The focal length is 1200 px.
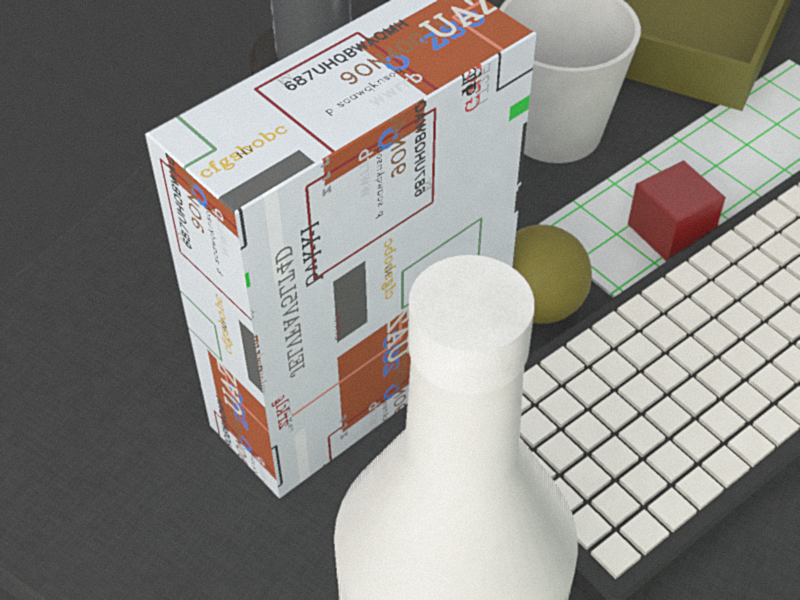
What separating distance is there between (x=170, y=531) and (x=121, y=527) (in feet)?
0.080

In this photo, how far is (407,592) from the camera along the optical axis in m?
0.346

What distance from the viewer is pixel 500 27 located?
509 millimetres

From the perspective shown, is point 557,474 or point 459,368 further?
point 557,474

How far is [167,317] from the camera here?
67.2 cm

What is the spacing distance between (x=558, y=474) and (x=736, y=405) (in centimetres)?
10.1

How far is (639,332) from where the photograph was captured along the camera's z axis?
64.3 centimetres

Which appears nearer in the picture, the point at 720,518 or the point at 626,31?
the point at 720,518

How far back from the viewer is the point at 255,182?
450 millimetres

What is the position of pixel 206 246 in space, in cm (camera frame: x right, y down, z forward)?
(-7.8, -2.2, 48.3)

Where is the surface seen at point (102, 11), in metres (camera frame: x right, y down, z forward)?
(-0.456, -0.442, 1.841)

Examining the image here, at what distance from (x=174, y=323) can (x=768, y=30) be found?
0.422 m

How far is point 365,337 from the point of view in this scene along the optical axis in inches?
22.07

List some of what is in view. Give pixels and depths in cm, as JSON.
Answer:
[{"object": "box", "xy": [339, 217], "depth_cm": 48.8}, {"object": "cup", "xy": [574, 93], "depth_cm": 69.4}]

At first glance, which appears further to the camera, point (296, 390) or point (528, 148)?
point (528, 148)

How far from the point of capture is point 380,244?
1.711ft

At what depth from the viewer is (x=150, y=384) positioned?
0.642 m

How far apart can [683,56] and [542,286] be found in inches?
8.98
